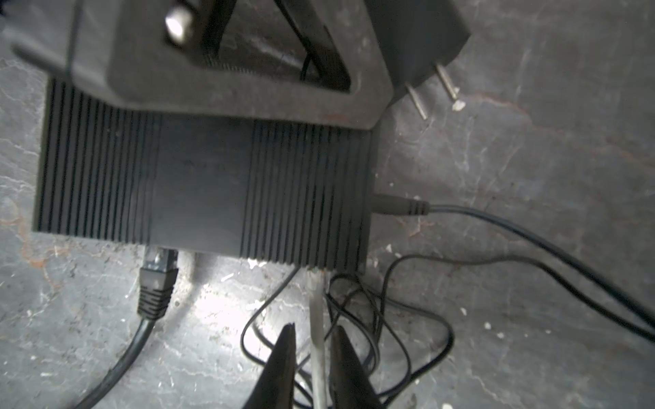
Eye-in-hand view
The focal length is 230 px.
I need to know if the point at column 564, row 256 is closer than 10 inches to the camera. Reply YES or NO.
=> YES
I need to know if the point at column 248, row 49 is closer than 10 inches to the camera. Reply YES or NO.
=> YES
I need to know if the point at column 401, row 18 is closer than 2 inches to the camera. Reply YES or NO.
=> NO
